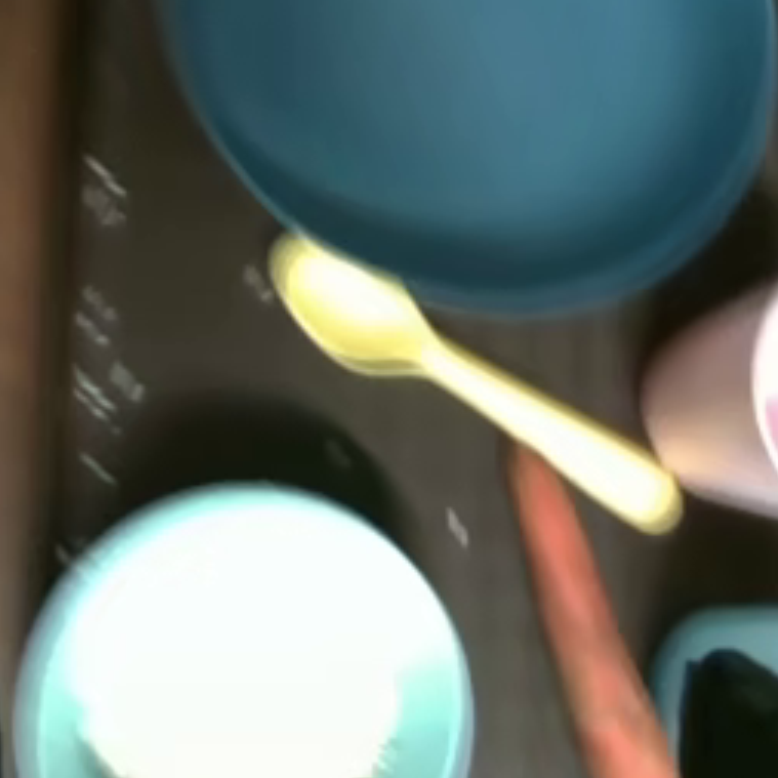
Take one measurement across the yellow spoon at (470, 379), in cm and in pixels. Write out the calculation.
Real size ≈ 16.0 cm
Edges: (271, 270), (678, 493)
Size in pixels = √((678 − 271)² + (493 − 270)²) = 464 px
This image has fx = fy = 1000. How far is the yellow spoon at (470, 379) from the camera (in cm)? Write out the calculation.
Depth = focal length × real size ÷ size in pixels = 1000 × 16.0 ÷ 464 = 34.5 cm
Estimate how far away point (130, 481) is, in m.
0.32
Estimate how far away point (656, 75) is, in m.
0.35
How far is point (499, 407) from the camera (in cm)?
33.2
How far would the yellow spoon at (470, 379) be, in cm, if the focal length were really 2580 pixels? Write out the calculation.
Depth = focal length × real size ÷ size in pixels = 2580 × 16.0 ÷ 464 = 89.0 cm
